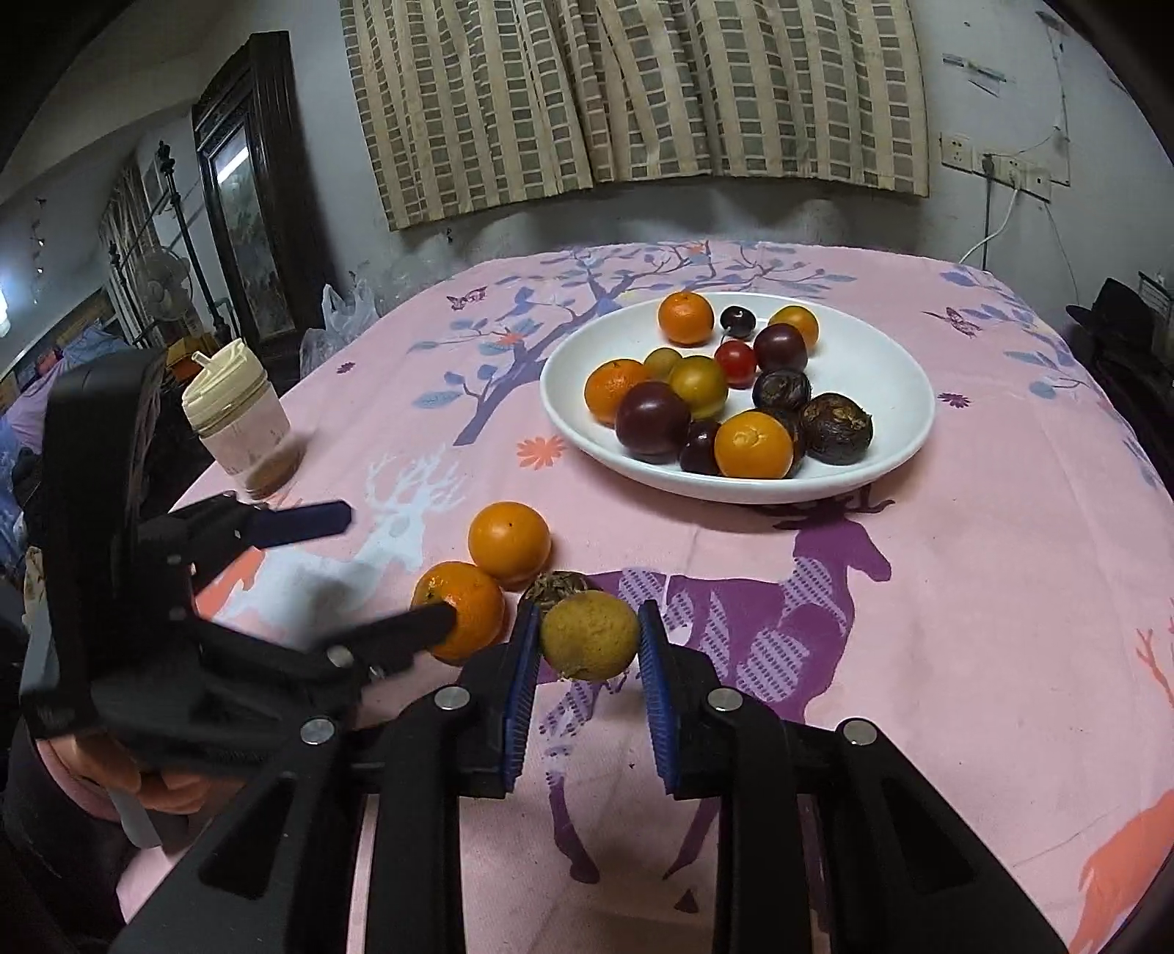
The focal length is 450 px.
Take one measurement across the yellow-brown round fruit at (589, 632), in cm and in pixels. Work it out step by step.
Real span: about 2.4 cm
Edge pixels: (589, 591), (589, 681)
Span in pixels = 681 - 591 = 90 px
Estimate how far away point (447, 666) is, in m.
0.183
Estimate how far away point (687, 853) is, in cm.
11.2
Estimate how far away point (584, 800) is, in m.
0.133
